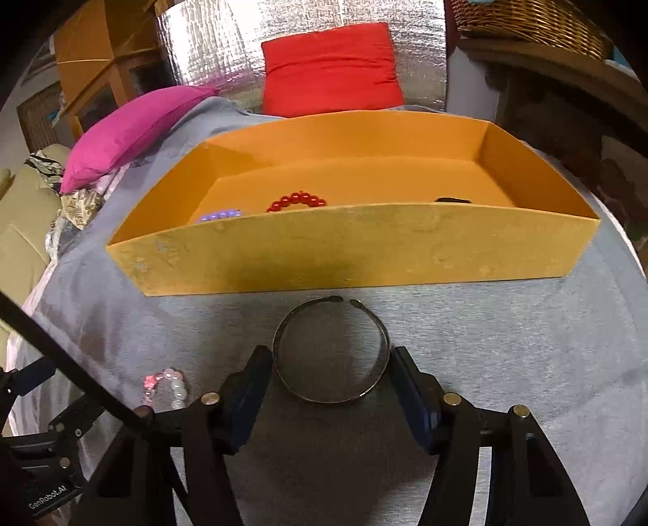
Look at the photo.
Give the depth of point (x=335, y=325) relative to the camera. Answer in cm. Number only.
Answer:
14.0
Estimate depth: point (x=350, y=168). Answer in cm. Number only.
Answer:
25.6
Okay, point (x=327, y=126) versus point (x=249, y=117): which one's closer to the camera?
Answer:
point (x=327, y=126)
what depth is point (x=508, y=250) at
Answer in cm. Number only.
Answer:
11.8
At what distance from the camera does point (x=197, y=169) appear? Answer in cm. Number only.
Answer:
24.7
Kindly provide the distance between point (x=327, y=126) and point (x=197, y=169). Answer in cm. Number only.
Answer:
16.2
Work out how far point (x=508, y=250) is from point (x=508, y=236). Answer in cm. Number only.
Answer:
1.2
